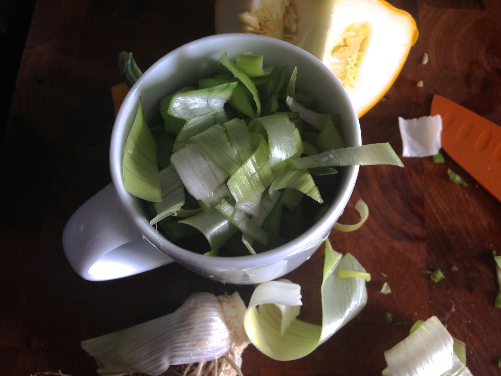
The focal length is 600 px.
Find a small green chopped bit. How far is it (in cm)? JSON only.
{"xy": [353, 274], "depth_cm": 25.4}
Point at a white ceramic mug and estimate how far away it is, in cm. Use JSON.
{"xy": [127, 218], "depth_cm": 20.3}
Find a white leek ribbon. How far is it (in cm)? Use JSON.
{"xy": [296, 329], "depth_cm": 25.5}
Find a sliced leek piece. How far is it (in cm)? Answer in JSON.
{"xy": [349, 157], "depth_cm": 19.6}
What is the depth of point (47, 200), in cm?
27.8
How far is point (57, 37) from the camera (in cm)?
30.3
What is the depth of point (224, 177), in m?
0.202
